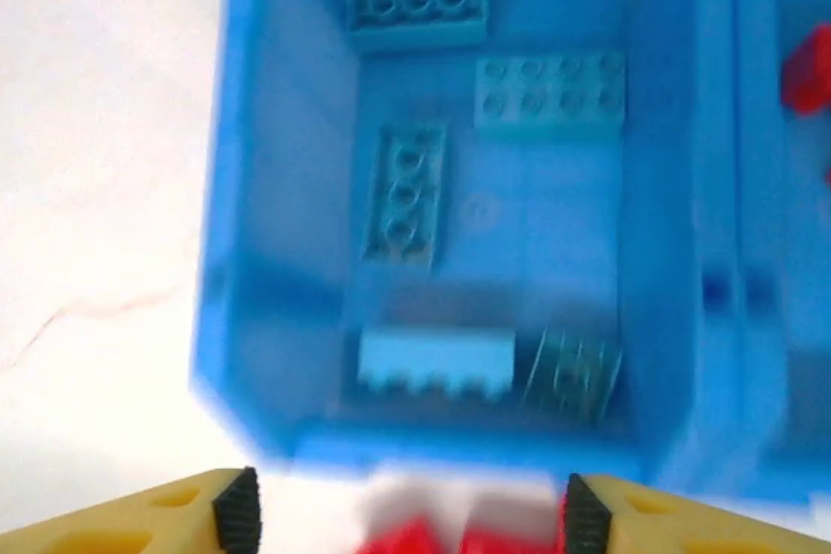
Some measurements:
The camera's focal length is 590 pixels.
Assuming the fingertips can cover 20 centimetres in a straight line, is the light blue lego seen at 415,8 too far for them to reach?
Yep.
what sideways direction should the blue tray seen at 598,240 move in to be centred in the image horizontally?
Left.
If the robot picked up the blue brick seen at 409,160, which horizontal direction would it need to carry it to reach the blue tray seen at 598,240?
Right.
